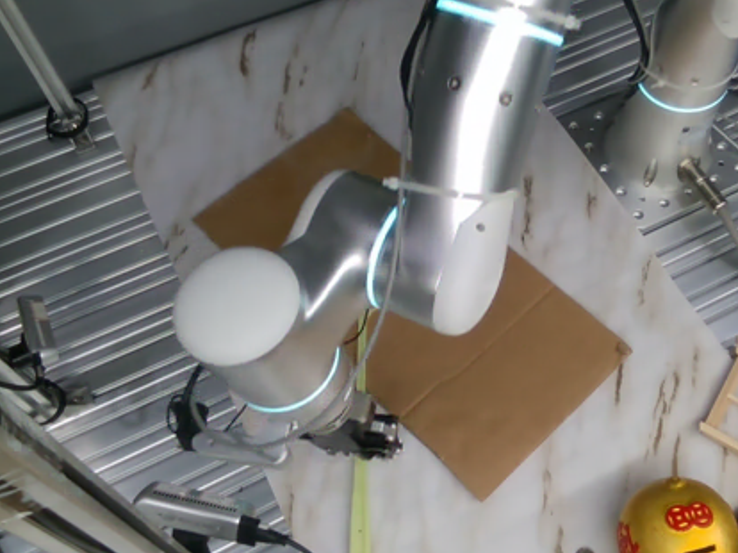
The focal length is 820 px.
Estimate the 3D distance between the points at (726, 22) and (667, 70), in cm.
10.6
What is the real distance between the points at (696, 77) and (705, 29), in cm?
7.6
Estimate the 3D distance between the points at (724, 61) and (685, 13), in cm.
8.8
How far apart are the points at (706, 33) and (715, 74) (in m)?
0.075
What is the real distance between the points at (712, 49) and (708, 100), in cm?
9.8
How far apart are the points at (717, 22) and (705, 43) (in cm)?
3.8
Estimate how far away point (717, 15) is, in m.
0.930
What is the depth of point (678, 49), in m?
0.998
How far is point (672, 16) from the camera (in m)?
0.980
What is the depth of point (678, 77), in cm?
103.1
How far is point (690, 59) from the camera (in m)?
1.001
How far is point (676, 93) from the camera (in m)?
1.053
